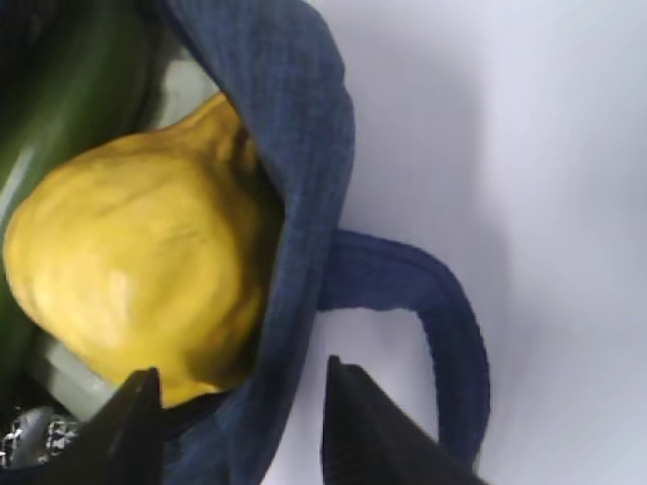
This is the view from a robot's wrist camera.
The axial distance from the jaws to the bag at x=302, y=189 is 1.7 cm.
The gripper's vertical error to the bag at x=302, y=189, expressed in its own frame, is 3.9 cm up.
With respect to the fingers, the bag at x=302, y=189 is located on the right.
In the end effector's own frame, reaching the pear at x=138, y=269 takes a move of 2.1 cm to the left, 2.2 cm up and 1.8 cm forward.
